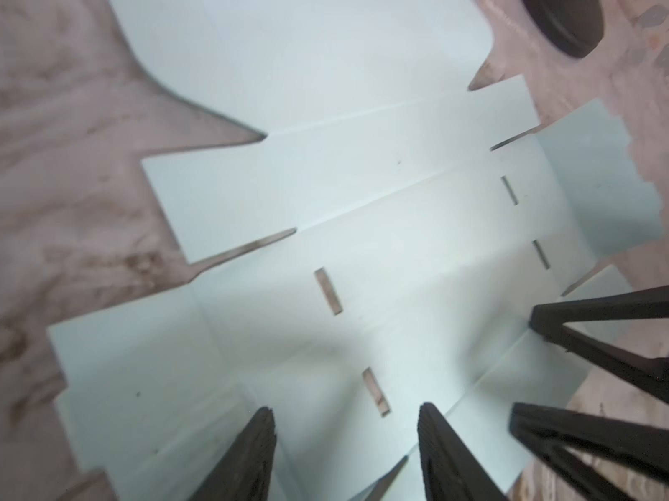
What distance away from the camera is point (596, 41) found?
0.271 m

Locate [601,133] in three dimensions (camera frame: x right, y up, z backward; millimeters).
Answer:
(186, 76, -192)

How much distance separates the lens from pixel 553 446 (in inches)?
3.93

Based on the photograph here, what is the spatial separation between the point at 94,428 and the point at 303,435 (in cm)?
6.5

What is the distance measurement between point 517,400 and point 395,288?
90mm

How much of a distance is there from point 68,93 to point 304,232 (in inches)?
3.75

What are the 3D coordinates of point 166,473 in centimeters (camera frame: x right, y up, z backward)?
(-5.3, -6.6, -8.8)

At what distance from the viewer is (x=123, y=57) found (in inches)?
4.65

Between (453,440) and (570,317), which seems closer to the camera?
(453,440)

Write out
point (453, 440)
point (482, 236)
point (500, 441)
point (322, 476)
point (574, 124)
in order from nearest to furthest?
1. point (453, 440)
2. point (322, 476)
3. point (500, 441)
4. point (482, 236)
5. point (574, 124)

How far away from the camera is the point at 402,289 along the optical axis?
13.5 cm

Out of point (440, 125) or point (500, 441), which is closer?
point (500, 441)

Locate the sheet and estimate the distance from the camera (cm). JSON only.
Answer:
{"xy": [381, 190], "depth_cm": 14.5}

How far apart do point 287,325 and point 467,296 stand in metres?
0.098

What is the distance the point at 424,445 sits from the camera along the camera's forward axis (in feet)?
0.272

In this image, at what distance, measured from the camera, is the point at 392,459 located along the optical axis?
0.372ft

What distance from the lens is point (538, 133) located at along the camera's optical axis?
0.214 meters

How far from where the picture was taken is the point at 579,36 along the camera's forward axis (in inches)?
10.12
